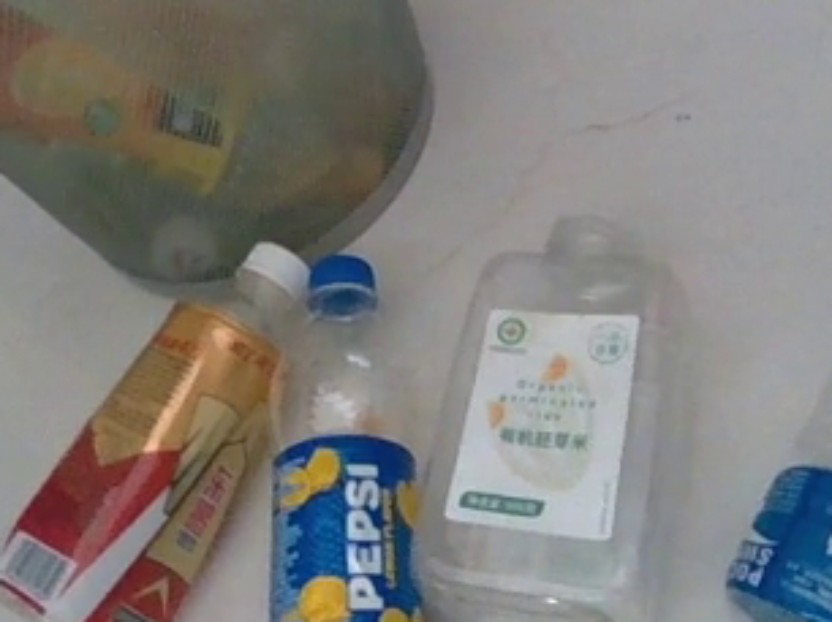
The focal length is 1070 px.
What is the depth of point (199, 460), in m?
0.433
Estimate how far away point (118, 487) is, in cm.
41.8
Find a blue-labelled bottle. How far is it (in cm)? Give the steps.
Location: (346, 604)
Endpoints: (274, 530), (412, 538)
Apparent size = √((412 − 274)² + (538 − 530)²) = 138 px
Actual size ≈ 5.1 cm
Distance from the camera = focal length × actual size / apparent size = 1070 × 5.1 / 138 = 39.5 cm
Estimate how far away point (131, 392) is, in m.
0.445
